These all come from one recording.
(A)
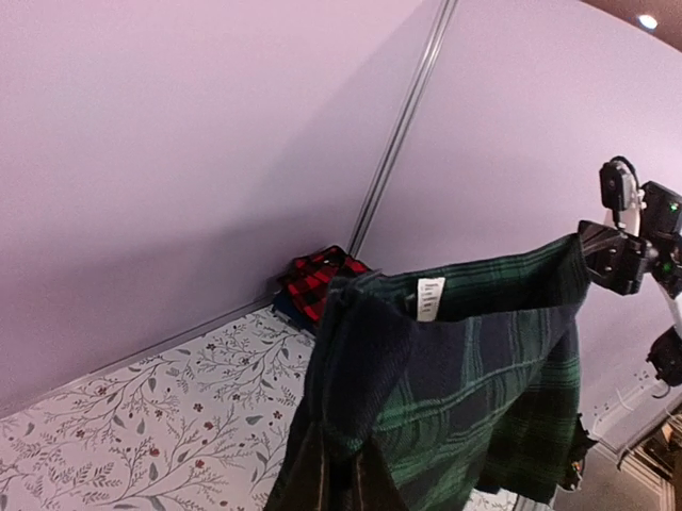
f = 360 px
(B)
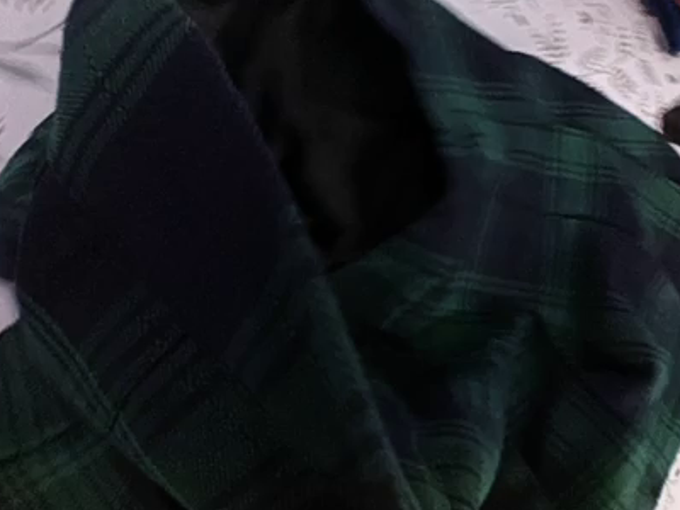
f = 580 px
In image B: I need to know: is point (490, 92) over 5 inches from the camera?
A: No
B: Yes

B

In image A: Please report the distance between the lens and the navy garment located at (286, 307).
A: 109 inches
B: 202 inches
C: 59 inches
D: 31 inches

D

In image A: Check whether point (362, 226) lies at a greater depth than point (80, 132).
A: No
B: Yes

B

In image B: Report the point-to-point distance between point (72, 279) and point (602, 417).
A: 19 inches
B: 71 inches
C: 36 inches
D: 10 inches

D

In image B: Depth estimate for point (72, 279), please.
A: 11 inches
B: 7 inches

B

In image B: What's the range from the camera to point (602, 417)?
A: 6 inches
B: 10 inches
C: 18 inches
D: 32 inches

B

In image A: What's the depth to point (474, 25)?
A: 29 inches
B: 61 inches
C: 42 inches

A

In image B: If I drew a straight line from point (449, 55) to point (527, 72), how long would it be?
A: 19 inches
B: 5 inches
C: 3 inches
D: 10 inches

C

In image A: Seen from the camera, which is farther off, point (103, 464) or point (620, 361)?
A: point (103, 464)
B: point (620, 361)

B

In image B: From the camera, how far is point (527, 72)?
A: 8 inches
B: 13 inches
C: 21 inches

B

